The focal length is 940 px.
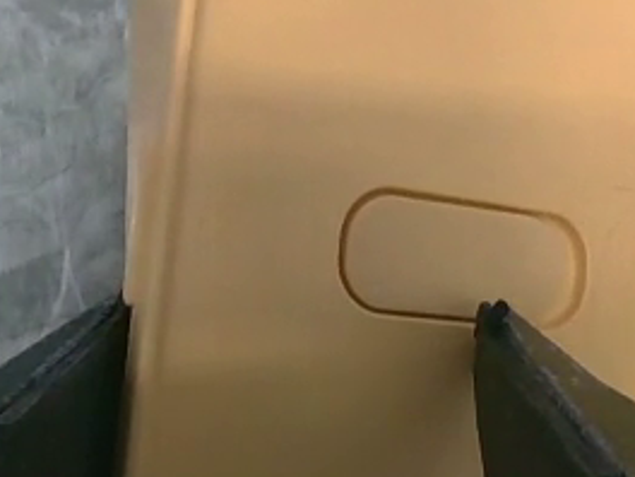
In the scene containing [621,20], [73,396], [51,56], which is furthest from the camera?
[51,56]

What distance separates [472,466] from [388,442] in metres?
0.016

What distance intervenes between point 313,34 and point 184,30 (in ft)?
0.066

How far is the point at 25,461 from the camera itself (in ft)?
0.321

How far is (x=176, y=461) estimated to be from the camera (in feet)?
0.446

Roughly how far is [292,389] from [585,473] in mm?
66

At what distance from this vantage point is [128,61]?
0.181m

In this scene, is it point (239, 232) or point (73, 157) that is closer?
point (239, 232)

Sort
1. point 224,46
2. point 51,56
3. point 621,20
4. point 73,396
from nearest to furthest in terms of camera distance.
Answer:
point 73,396
point 224,46
point 621,20
point 51,56

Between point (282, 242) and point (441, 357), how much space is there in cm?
3.3

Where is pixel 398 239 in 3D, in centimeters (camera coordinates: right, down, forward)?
(1.3, 0.0, 14.8)

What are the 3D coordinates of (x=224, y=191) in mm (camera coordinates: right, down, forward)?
(-13, -7, 139)

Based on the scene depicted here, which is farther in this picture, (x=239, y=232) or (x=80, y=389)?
(x=239, y=232)

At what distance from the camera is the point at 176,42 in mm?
136

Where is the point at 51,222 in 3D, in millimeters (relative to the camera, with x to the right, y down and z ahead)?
(-52, -3, 187)

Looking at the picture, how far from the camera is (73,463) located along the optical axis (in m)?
0.115

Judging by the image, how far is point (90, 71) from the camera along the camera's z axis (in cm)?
18.8

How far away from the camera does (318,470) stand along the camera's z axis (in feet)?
0.474

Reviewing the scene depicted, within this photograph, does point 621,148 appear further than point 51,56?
No

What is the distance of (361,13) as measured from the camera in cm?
14.6

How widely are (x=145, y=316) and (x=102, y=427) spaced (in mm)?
17

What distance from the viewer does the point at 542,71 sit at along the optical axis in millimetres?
157

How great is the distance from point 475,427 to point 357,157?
48 millimetres
